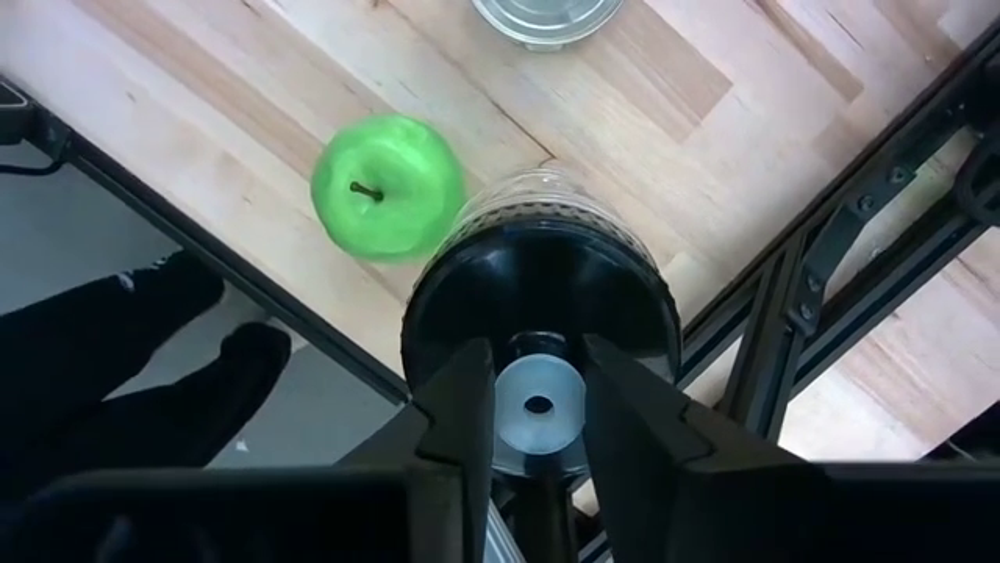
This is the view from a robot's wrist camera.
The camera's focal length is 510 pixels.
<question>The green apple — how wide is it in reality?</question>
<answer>Roughly 7.5 cm</answer>
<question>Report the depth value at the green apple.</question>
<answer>Roughly 24.5 cm</answer>
